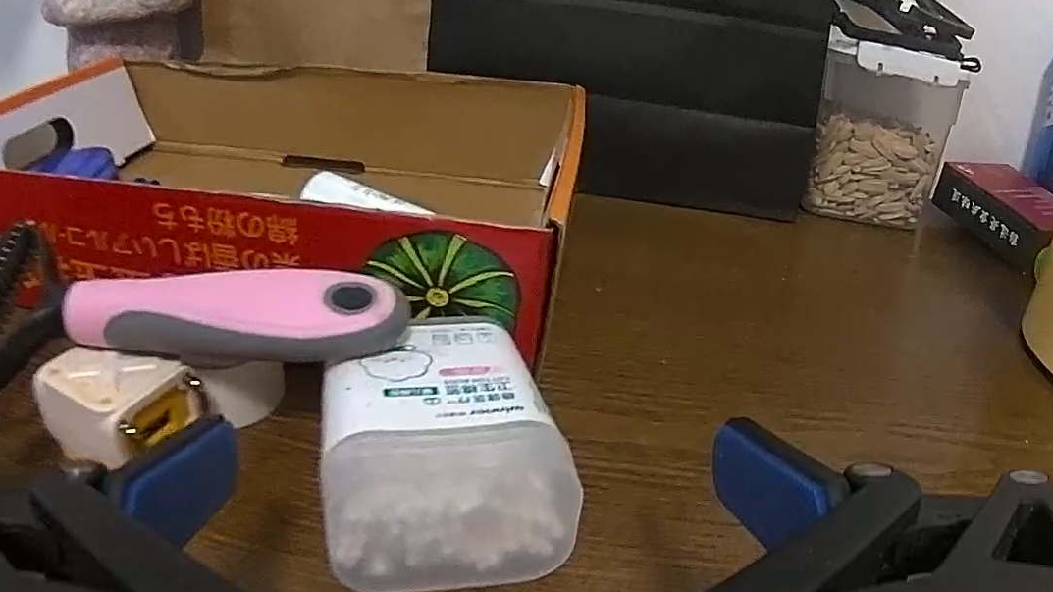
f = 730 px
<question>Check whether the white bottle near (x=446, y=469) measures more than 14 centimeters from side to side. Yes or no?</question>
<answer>no</answer>
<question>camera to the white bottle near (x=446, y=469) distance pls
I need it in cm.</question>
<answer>17.3</answer>
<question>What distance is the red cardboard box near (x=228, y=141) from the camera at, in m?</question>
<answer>0.486</answer>
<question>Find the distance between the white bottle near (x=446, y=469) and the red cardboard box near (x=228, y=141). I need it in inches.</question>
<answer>14.9</answer>
